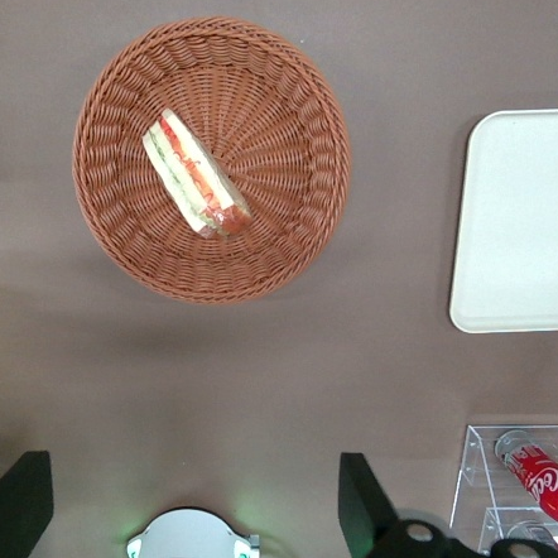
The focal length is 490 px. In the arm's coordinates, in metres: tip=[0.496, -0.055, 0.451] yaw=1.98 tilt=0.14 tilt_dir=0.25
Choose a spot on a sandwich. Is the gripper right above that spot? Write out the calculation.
Sandwich: pixel (195, 173)
Spot straight below the gripper: (231, 235)
Error right in the image: about -0.032 m
Error up in the image: about 0.076 m
Image right, in the arm's axes = (cos(yaw), sin(yaw)) = (cos(1.98), sin(1.98)) = (-0.398, 0.917)
Image up, in the arm's axes = (-sin(yaw), cos(yaw)) = (-0.917, -0.398)
Move = error right * image right + error up * image up = -0.032 * (-0.398, 0.917) + 0.076 * (-0.917, -0.398) = (-0.057, -0.060) m
Goal = tip + move = (0.496, -0.055) + (-0.057, -0.060) = (0.439, -0.115) m
Distance to move = sqrt((-0.057)^2 + (-0.060)^2) = 0.083 m
Lined up (within 0.02 m)? 0.083 >= 0.02, so no
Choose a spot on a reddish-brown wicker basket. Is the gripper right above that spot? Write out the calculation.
Reddish-brown wicker basket: pixel (296, 234)
Spot straight below the gripper: (231, 235)
Error right in the image: about 0.075 m
Error up in the image: about 0.004 m
Image right, in the arm's axes = (cos(yaw), sin(yaw)) = (cos(1.98), sin(1.98)) = (-0.398, 0.917)
Image up, in the arm's axes = (-sin(yaw), cos(yaw)) = (-0.917, -0.398)
Move = error right * image right + error up * image up = 0.075 * (-0.398, 0.917) + 0.004 * (-0.917, -0.398) = (-0.034, 0.067) m
Goal = tip + move = (0.496, -0.055) + (-0.034, 0.067) = (0.462, 0.012) m
Distance to move = sqrt((-0.034)^2 + 0.067^2) = 0.075 m
Lined up (within 0.02 m)? 0.075 >= 0.02, so no
